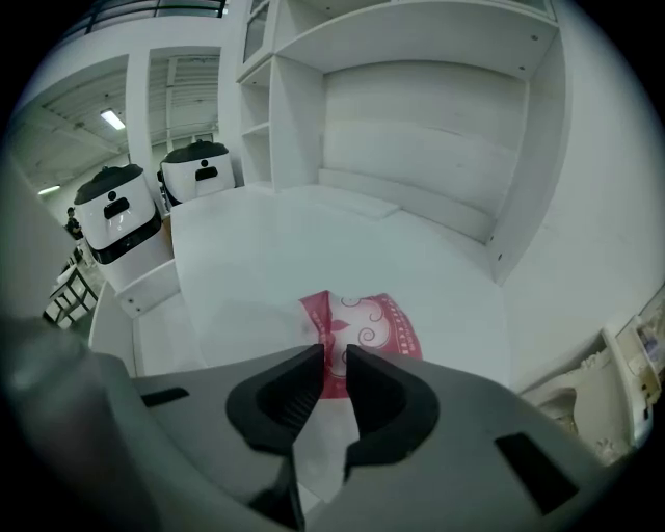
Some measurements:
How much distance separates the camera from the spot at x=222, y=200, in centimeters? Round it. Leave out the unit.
48

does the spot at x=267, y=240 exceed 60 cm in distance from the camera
no

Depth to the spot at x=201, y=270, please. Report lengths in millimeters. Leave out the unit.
189

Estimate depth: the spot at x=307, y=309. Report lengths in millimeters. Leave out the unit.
132

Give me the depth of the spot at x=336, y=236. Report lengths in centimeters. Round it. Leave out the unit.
29

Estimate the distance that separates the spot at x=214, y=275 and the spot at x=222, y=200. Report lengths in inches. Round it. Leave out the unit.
18

